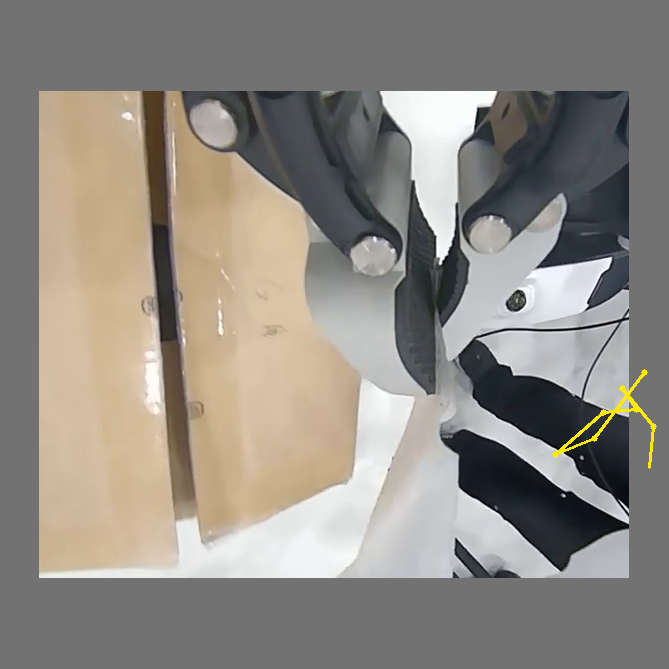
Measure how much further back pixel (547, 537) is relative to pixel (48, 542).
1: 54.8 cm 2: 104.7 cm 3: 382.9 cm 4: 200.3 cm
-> 1: 54.8 cm
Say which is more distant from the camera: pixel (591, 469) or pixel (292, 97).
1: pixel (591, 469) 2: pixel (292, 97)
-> 1: pixel (591, 469)
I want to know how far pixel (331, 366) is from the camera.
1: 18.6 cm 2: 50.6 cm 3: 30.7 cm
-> 3: 30.7 cm
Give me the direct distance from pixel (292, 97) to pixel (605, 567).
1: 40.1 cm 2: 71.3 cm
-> 1: 40.1 cm
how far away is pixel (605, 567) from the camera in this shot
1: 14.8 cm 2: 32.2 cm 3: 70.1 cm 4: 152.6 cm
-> 2: 32.2 cm
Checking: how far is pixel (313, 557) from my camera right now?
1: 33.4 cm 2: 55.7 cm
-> 2: 55.7 cm
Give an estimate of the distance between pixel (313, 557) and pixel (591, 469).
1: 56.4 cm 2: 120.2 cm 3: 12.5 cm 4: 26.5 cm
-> 1: 56.4 cm
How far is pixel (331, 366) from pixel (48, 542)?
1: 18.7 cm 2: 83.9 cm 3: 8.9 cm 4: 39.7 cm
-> 1: 18.7 cm
